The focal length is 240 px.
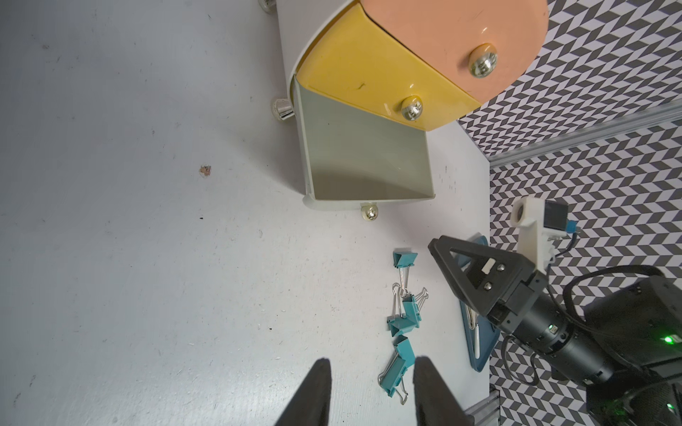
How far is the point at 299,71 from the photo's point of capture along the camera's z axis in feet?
0.649

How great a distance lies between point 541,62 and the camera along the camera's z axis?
537 millimetres

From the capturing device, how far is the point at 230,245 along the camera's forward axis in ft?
0.813

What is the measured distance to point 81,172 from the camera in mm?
180

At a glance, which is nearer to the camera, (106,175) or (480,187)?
(106,175)

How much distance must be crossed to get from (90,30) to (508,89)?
749 mm

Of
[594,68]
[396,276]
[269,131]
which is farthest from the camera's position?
[594,68]

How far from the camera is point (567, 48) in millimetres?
503

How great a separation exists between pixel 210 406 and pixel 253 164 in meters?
0.230

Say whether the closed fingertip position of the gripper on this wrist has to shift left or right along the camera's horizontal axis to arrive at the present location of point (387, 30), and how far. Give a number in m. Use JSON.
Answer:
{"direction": "right", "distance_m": 0.019}

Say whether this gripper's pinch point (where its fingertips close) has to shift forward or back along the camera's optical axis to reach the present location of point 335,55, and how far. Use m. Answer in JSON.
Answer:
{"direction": "forward", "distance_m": 0.087}

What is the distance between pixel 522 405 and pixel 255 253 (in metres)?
0.878

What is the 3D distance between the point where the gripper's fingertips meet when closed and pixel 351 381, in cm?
29.3

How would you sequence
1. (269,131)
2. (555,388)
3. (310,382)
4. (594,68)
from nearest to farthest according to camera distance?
(310,382)
(269,131)
(594,68)
(555,388)

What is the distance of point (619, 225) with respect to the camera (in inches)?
25.32

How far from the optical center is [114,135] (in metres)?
0.194

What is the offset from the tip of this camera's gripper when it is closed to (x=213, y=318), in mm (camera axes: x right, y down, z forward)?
(-144, 32, 137)

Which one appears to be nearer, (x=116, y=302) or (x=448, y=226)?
(x=116, y=302)

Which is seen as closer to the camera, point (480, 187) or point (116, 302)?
point (116, 302)

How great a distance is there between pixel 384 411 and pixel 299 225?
31.1cm

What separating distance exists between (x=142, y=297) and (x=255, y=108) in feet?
0.689

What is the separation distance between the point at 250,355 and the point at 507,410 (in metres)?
0.841

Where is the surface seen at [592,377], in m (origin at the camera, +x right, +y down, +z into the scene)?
(0.236, 0.141, 0.242)

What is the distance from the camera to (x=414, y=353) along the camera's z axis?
0.423 m

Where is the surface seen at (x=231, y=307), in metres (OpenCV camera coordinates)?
(-0.133, 0.076, 0.243)

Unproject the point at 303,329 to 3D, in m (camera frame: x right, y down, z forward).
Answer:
(-0.072, 0.118, 0.298)

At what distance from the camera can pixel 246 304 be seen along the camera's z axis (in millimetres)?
254
